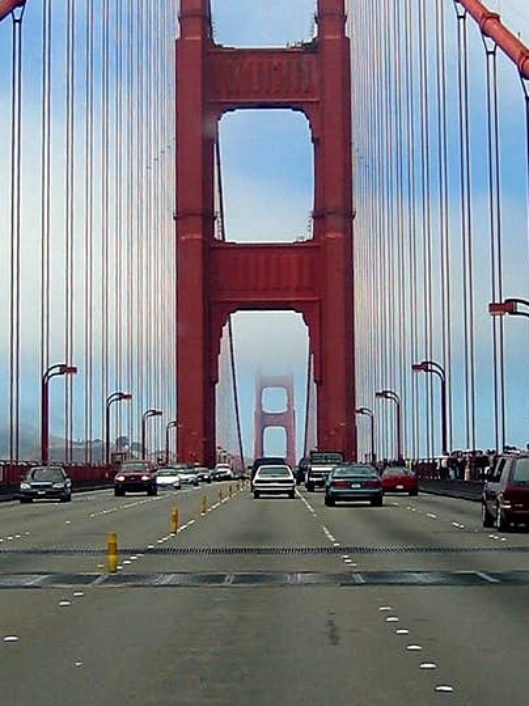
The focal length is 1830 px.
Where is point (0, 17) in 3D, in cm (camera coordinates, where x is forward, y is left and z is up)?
(5983, 873, 1108)

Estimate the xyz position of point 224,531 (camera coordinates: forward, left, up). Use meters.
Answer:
(34.60, 0.75, -3.34)

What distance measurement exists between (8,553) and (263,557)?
3798 millimetres

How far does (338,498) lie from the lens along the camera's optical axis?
2045 inches

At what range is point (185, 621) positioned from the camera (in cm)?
1602

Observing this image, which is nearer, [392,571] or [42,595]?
[42,595]

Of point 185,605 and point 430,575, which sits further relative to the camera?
point 430,575

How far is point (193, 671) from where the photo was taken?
40.7 feet

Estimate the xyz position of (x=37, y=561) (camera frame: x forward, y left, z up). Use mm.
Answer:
(24725, 3052, -2790)

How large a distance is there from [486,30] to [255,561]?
35.4 meters

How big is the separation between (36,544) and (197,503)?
26.6 metres

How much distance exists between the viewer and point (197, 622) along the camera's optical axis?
15.9 metres

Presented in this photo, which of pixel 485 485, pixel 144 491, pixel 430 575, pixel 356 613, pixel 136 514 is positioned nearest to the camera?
pixel 356 613

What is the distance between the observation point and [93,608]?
56.7 feet

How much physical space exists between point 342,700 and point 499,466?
24.3m

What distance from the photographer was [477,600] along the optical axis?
1804 centimetres

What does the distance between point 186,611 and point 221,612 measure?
340mm

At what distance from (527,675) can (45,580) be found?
979 centimetres

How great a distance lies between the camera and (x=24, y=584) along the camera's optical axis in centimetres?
2040

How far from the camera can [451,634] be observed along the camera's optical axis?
14818 mm

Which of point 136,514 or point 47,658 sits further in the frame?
point 136,514

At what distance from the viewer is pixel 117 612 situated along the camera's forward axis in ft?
55.3

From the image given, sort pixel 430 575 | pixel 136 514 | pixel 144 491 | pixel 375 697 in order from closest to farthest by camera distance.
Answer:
pixel 375 697 < pixel 430 575 < pixel 136 514 < pixel 144 491
